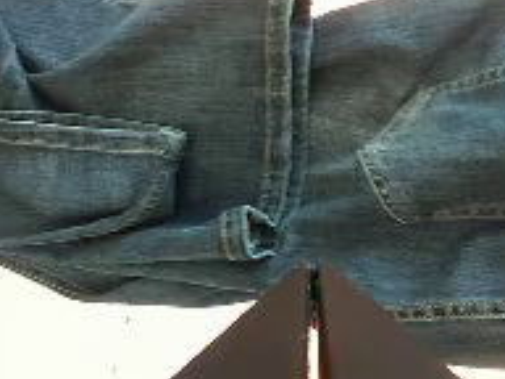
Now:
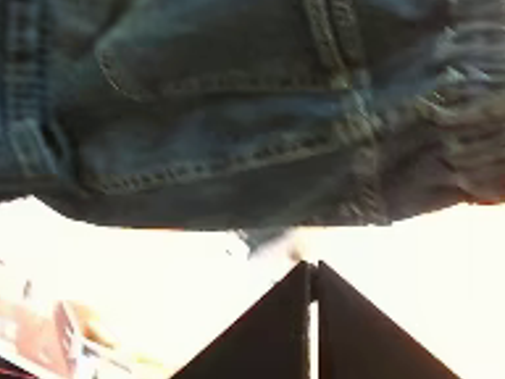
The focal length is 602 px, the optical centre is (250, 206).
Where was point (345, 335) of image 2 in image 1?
on the gripper
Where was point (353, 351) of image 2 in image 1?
on the gripper
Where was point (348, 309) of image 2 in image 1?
on the gripper
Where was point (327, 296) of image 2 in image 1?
on the gripper
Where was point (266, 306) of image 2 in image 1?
on the gripper
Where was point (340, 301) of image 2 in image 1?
on the gripper
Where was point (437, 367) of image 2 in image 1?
on the gripper
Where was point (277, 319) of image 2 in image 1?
on the gripper
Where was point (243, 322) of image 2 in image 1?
on the gripper
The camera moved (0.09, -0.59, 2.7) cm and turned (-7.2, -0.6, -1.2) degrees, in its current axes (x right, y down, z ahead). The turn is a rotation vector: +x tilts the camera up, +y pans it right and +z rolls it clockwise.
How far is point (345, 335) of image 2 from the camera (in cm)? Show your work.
In image 1: it moves with the camera, so can't triangulate
Estimated depth ~ 11.6 cm
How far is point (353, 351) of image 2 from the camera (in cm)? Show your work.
In image 1: it moves with the camera, so can't triangulate
Estimated depth ~ 10.9 cm
